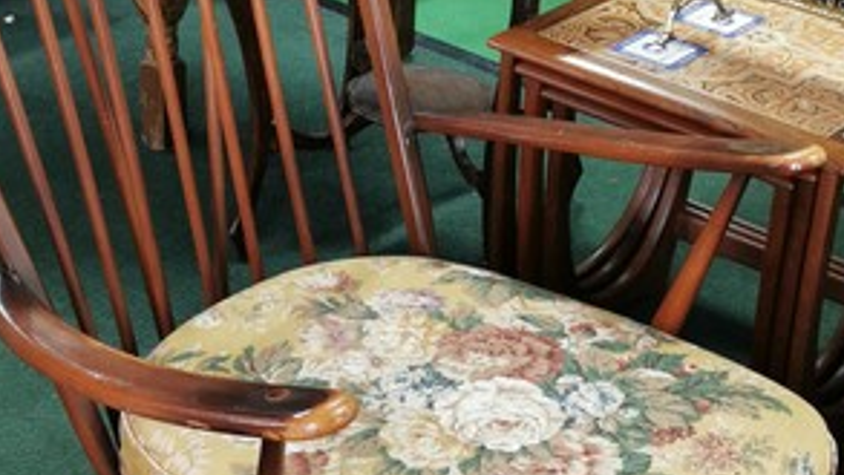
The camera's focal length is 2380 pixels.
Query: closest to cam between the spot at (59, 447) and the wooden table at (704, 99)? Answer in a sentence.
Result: The wooden table at (704, 99) is in front.
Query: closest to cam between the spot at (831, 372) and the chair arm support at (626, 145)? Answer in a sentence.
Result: The chair arm support at (626, 145) is in front.
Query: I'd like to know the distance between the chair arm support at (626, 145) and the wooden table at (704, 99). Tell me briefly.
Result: 0.27 m
